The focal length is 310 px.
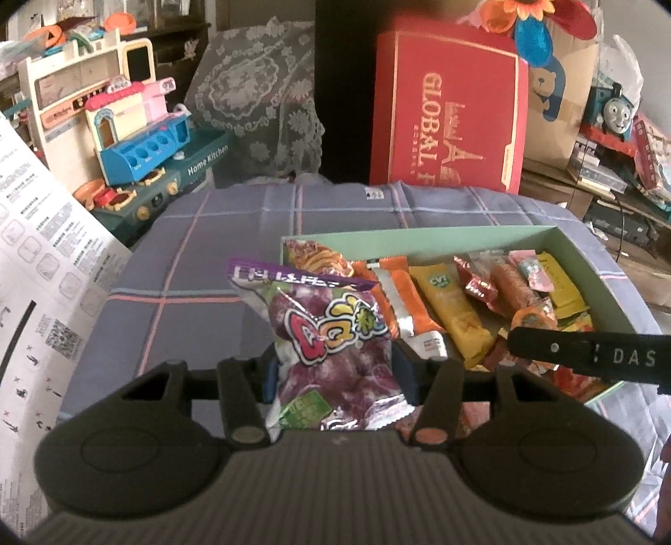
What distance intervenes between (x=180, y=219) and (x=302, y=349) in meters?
0.399

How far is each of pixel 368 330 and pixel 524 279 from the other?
0.263 meters

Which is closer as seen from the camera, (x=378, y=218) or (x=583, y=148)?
(x=378, y=218)

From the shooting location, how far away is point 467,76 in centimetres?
49.9

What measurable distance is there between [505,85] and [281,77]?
62.0cm

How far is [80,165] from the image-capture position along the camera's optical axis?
0.546 metres

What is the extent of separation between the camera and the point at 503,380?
80mm

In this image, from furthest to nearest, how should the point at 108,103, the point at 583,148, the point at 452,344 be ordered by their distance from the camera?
the point at 583,148, the point at 108,103, the point at 452,344

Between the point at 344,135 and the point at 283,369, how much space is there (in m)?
0.795

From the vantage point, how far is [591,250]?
1.375 feet

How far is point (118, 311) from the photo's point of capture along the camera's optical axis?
11.66 inches

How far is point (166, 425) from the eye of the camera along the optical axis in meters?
0.056

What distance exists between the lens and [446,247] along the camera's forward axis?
1.150ft

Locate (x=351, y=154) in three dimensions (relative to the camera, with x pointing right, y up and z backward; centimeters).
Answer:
(3.5, 31.9, -83.3)

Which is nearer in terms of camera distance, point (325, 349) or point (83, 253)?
point (325, 349)

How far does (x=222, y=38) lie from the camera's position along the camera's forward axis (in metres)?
0.841

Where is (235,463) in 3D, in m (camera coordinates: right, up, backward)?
(-0.020, -0.037, -0.049)

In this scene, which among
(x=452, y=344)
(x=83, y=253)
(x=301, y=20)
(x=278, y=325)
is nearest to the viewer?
(x=278, y=325)

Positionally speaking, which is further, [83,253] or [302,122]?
[302,122]

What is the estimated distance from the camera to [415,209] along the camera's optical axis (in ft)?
1.501

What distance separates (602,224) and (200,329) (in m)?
1.113

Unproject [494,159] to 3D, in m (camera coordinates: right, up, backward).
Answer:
(0.326, 0.227, -0.565)

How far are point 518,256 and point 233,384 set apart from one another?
1.207ft
